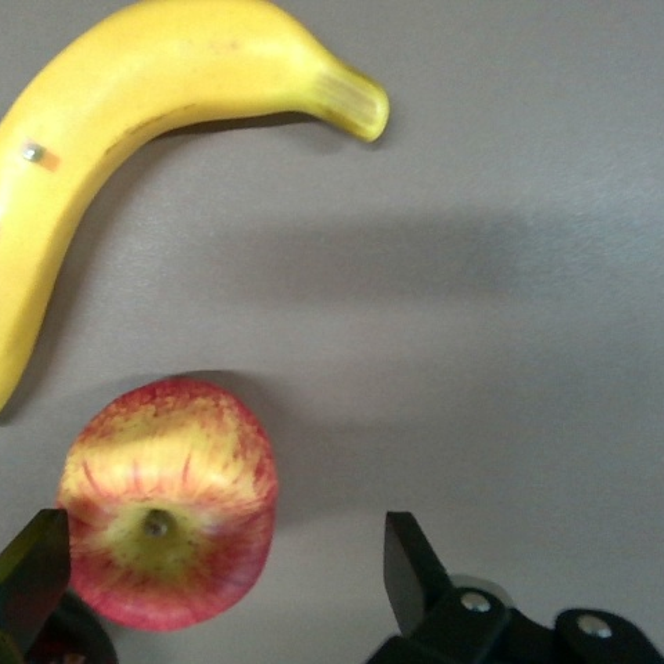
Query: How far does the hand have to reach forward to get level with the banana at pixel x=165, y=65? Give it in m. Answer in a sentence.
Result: In the pointing direction, the distance still to close between the jaws and the banana at pixel x=165, y=65 is 0.008 meters.
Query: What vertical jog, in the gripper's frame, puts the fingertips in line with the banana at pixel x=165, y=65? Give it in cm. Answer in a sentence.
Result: The gripper's vertical error to the banana at pixel x=165, y=65, expressed in its own frame, is 14.4 centimeters up.
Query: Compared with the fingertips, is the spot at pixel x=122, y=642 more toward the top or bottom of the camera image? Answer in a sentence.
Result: The spot at pixel x=122, y=642 is nearer the bottom of the camera image than the fingertips.
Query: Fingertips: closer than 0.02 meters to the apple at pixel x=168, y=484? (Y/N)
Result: N
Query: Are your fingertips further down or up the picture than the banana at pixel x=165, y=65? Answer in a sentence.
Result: The fingertips are further down in the picture.
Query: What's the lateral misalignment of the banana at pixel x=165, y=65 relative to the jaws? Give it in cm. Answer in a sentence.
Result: The horizontal offset in the image from the tool tip to the banana at pixel x=165, y=65 is 1.8 centimeters left.
